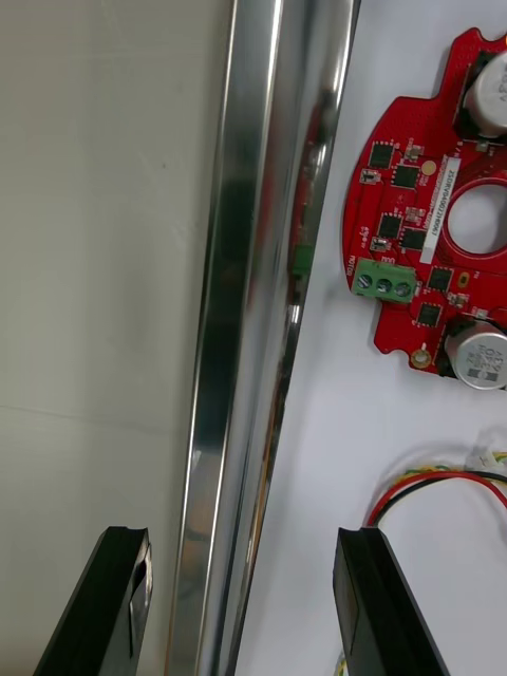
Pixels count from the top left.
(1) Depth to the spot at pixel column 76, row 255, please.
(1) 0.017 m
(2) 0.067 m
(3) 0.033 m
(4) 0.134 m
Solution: 4
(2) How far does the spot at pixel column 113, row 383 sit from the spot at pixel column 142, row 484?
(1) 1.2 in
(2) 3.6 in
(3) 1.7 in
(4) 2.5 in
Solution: 3
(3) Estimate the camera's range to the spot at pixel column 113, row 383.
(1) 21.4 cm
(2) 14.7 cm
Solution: 2
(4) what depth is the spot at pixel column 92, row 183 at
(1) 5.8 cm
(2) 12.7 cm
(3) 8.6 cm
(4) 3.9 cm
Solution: 2
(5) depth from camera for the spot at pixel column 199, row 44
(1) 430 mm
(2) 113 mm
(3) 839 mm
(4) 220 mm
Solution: 2
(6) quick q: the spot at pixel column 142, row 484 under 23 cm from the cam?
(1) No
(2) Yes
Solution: 2
